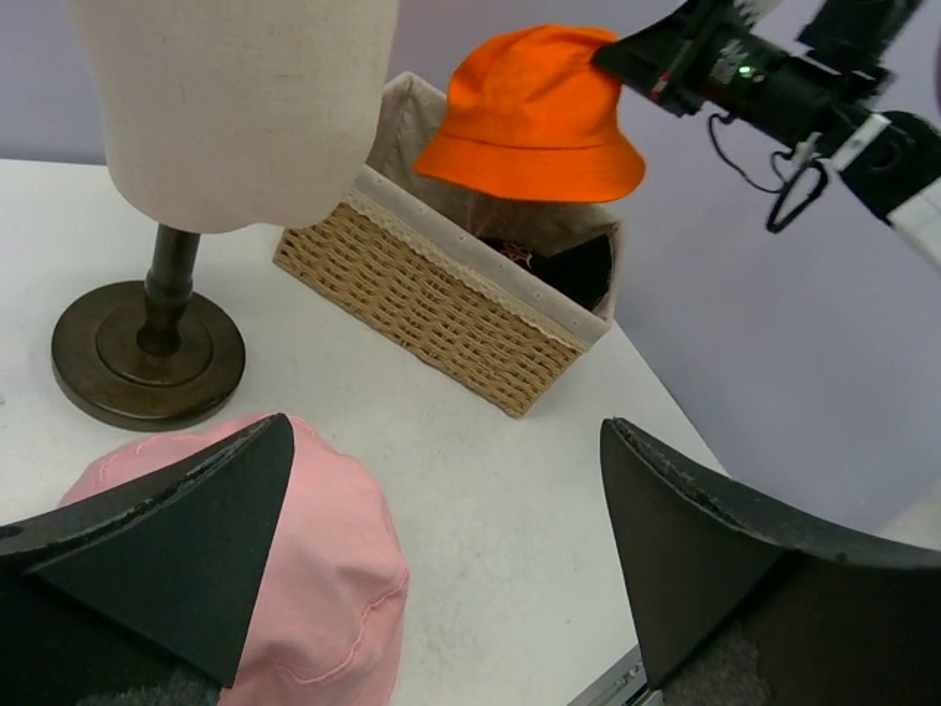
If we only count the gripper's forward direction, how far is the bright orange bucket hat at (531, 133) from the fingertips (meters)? Approx. 0.414 meters.
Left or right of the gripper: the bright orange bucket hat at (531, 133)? Right.
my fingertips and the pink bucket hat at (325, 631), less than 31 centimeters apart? Yes.
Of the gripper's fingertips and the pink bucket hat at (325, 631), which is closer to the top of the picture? The gripper's fingertips.
